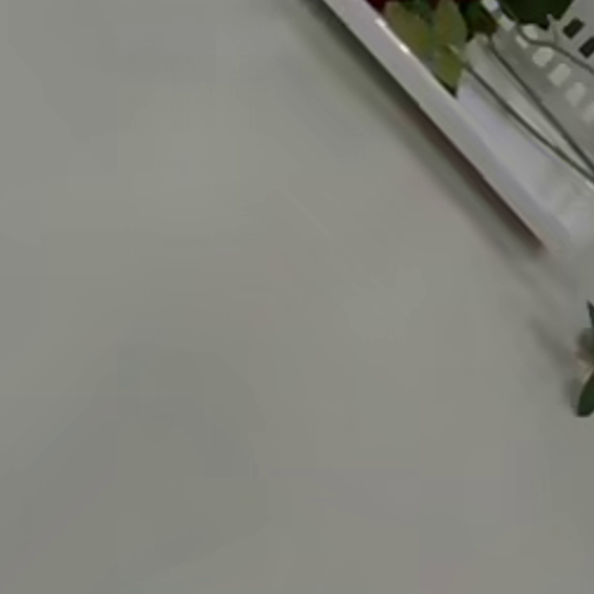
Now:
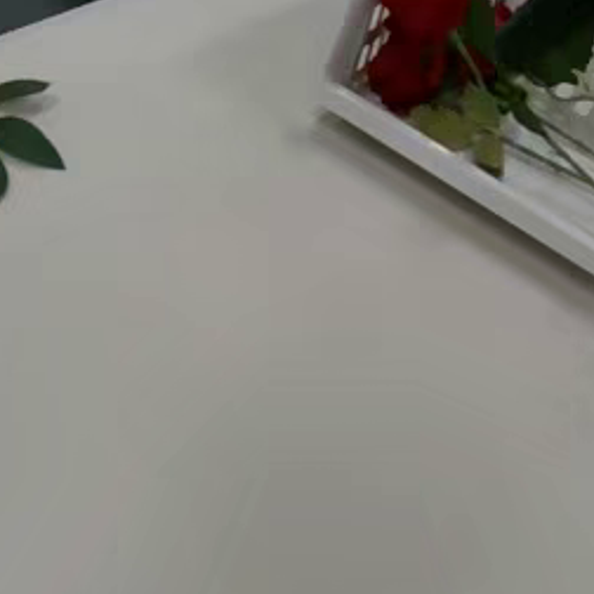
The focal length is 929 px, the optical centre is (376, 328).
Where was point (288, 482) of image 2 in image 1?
[198, 340]
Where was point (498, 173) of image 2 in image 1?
[454, 94]
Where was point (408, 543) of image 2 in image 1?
[306, 431]
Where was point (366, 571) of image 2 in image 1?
[260, 449]
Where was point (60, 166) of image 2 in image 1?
out of view
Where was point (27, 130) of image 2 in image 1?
out of view
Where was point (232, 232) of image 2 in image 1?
[182, 69]
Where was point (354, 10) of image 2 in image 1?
out of view
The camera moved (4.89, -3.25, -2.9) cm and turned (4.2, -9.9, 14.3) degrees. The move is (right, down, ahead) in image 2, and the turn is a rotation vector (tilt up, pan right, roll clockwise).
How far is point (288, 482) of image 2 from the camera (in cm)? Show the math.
Same point in image 1: (198, 340)
Lens distortion: small
With the camera's turn undone = (198, 340) rotated by (-4.2, 9.9, -14.3) degrees = (375, 430)
Disparity in x = 375 - 288 = 87 px
Pixels from centre = 375 - 376 = -1 px
Depth = (focal length * move right - pixels from centre * move ahead) / disparity = (929 * 4.89 - (-1) * (-2.9)) / 87 = (4542.81 - 2.9) / 87 = 4539.91 / 87 = 52.2 cm
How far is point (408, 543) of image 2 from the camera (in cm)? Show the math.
Same point in image 1: (306, 431)
Lens distortion: small
With the camera's turn undone = (306, 431) rotated by (-4.2, 9.9, -14.3) degrees = (502, 495)
Disparity in x = 502 - 408 = 94 px
Pixels from centre = 502 - 376 = 126 px
Depth = (focal length * move right - pixels from centre * move ahead) / disparity = (929 * 4.89 - 126 * (-2.9)) / 94 = (4542.81 - (-365.4)) / 94 = 4908.21 / 94 = 52.2 cm
